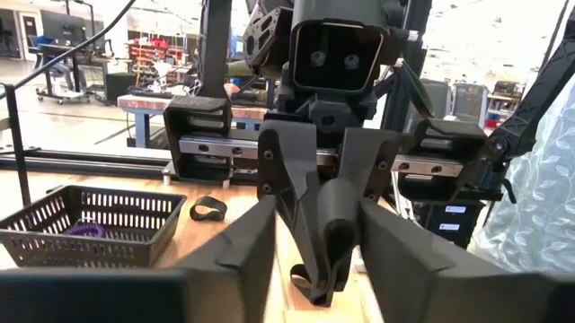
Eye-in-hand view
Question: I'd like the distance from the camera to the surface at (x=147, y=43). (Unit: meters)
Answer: 4.17

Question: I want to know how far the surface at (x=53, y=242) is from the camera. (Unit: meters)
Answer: 0.28

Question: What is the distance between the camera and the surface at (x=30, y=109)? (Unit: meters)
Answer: 3.77

